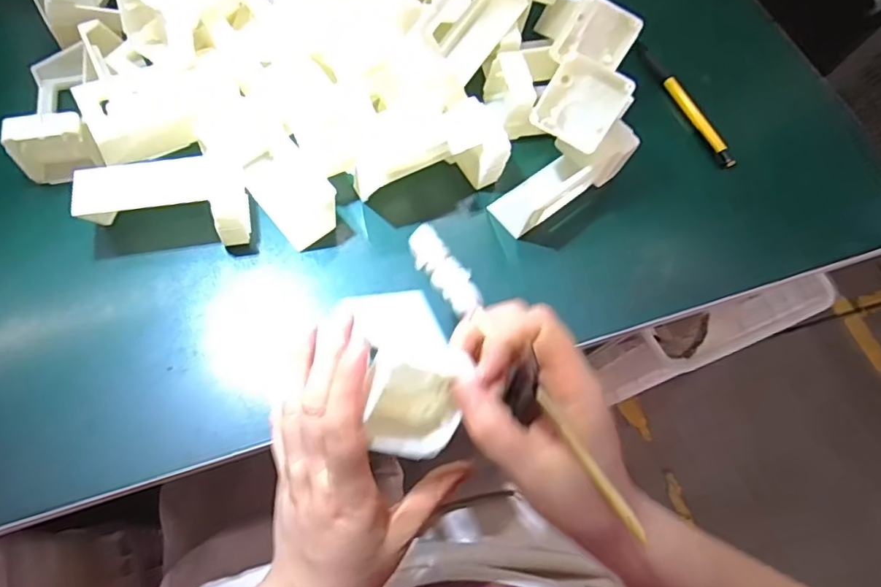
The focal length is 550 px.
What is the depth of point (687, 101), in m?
0.478
